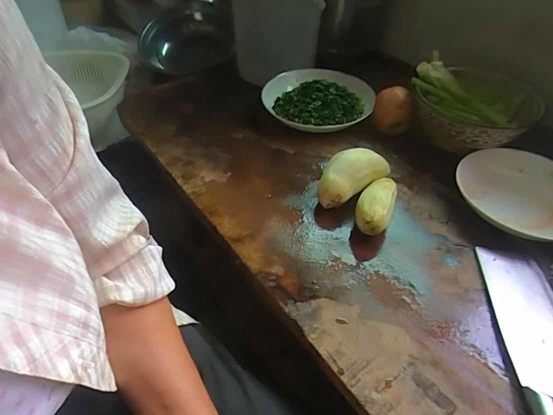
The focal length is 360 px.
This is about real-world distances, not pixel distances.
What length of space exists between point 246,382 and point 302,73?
0.573m

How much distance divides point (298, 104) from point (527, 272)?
430mm

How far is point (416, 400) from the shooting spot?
1.099 ft

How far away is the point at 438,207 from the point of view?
51.0cm

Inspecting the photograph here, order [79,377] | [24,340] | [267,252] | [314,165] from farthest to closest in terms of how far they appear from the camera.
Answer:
1. [314,165]
2. [267,252]
3. [79,377]
4. [24,340]

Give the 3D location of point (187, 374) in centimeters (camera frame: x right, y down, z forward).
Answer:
(-8.1, 15.3, 33.0)

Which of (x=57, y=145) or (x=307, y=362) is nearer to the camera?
(x=57, y=145)

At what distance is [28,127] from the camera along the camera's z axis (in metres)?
0.224

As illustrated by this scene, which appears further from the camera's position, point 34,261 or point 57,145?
point 57,145

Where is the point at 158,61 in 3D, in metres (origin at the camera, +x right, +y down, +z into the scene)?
(-0.297, -0.369, 0.915)

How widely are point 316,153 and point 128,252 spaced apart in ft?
1.229

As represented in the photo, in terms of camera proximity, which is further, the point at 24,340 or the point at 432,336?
the point at 432,336

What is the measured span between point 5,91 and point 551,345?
1.658ft

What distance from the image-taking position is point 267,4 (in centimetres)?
81.6

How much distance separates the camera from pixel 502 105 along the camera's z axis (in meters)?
0.582

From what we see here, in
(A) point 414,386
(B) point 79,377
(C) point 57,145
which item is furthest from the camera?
(A) point 414,386

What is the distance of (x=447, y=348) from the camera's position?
368 millimetres

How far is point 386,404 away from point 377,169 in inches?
11.66

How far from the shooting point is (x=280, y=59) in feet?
2.991

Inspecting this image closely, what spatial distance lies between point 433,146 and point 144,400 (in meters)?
0.519

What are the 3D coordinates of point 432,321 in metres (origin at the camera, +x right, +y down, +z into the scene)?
(0.167, 0.122, 0.387)

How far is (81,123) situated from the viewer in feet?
0.886

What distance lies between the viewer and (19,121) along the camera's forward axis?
8.57 inches
